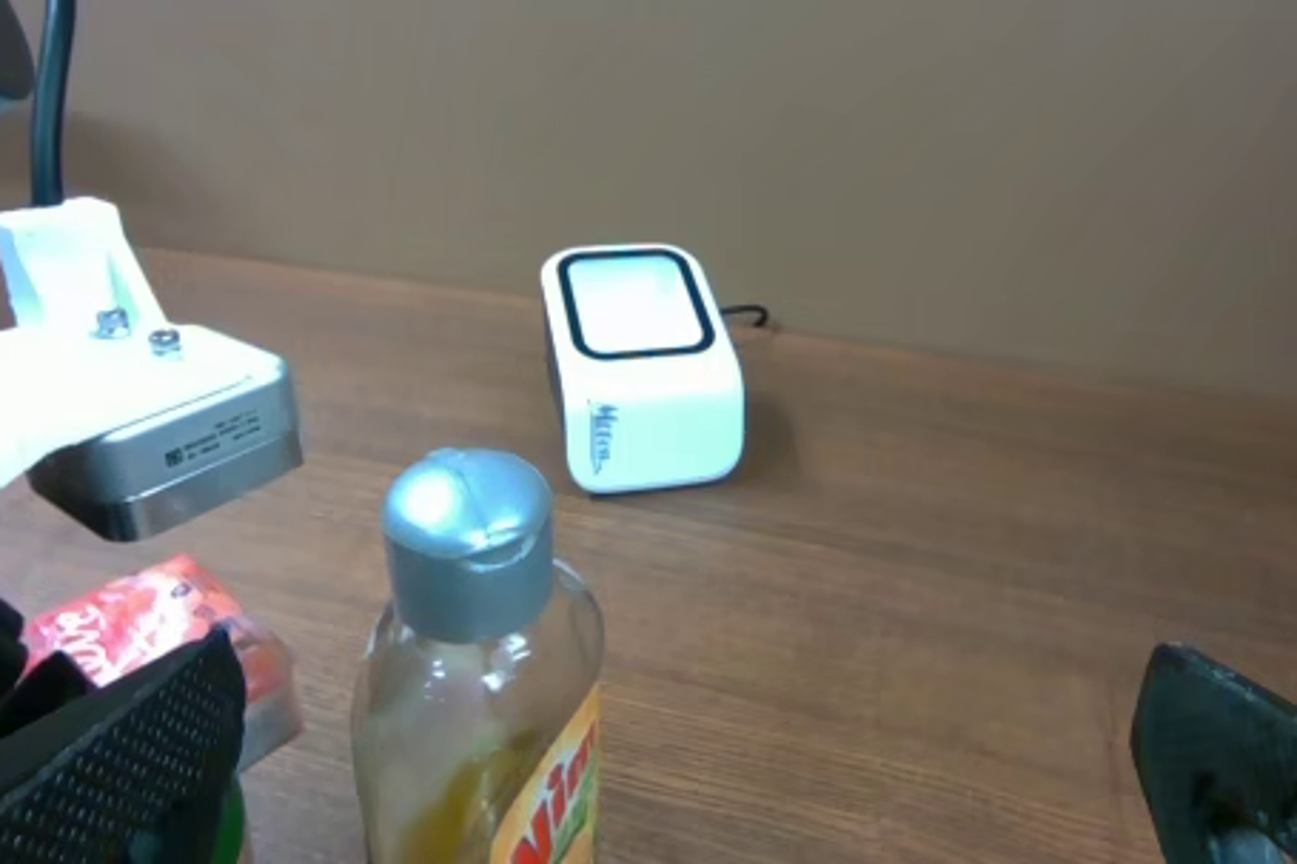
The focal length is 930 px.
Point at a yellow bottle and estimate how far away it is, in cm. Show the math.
Position in the image: (474, 697)
Opposite edges: (366, 655), (602, 655)
Apparent size = 602 - 366 = 236 px
Real size ~ 4.8 cm
Depth = focal length * real size / apparent size = 930 * 4.8 / 236 = 18.9 cm
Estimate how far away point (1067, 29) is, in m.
0.524
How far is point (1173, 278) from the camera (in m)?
0.568
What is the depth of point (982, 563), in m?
0.422
